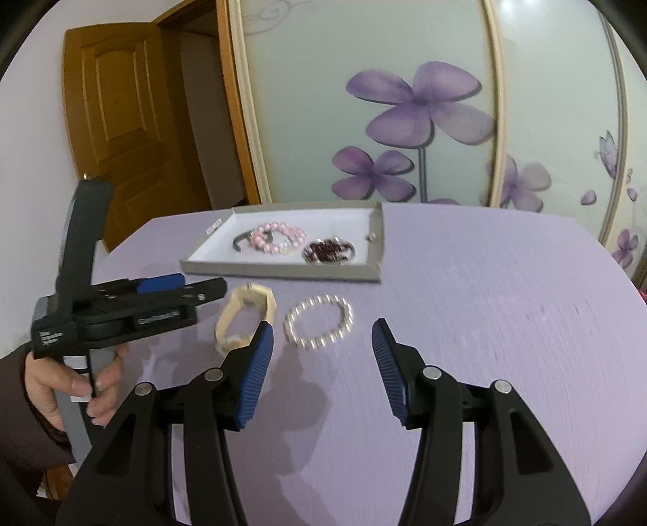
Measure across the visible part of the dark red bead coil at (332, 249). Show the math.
Real size: about 7.3 cm
Opposite edges: (302, 253), (354, 247)
Size in pixels = sqrt((354 - 302)^2 + (253 - 247)^2) = 52 px
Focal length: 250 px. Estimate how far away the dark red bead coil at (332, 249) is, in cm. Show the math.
Depth = focal length * real size / size in pixels = 250 * 7.3 / 52 = 35.1 cm
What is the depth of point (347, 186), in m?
0.81
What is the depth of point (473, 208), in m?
0.42
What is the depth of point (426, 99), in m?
0.58
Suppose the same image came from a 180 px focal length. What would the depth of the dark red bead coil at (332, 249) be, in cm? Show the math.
Depth = focal length * real size / size in pixels = 180 * 7.3 / 52 = 25.3 cm
